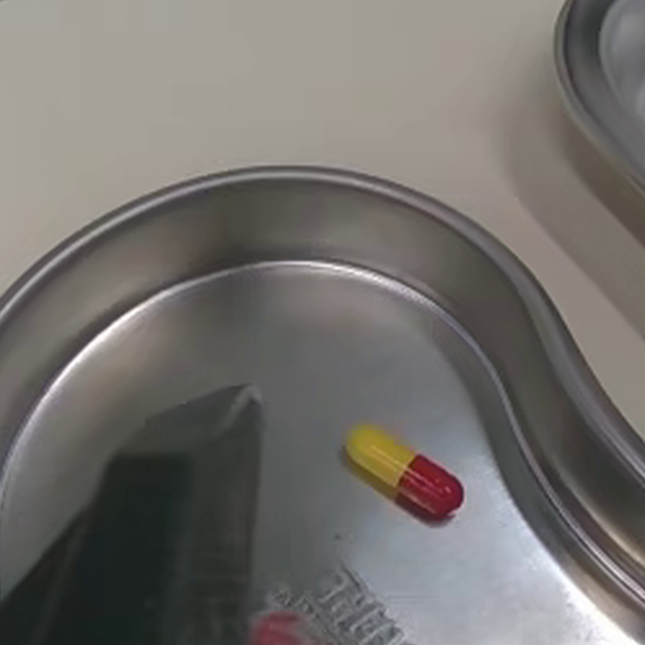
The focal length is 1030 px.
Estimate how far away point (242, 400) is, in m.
0.100
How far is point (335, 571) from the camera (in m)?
0.170
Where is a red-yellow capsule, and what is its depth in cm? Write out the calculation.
Position in the image: (407, 475)
Edges: (347, 434), (457, 508)
Apparent span = √((457 − 347)² + (508 − 434)²) = 133 px
Real span ≈ 2.4 cm
Distance from the camera = focal length × real span / apparent span = 1030 × 2.4 / 133 = 18.6 cm
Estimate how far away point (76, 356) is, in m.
0.190
